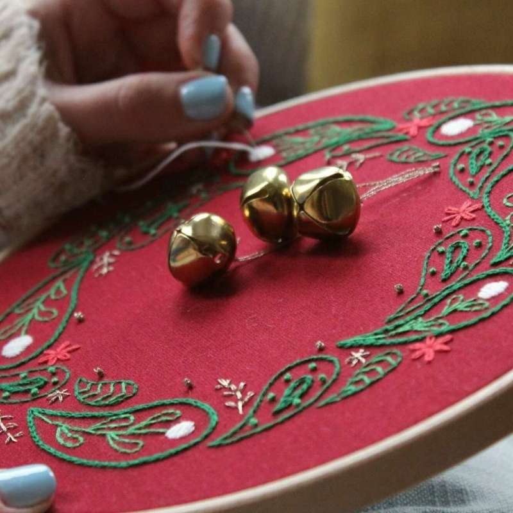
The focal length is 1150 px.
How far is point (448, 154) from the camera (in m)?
0.320
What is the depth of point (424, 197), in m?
0.307
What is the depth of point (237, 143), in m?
0.377
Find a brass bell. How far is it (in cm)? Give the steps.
Position in the image: (269, 205)
Edges: (262, 168), (276, 242)
Size in the image = √((276 − 262)² + (242 − 168)²) = 75 px
Actual size ≈ 2.0 cm
Depth = focal length × actual size ÷ size in the image = 1150 × 2.0 ÷ 75 = 30.7 cm
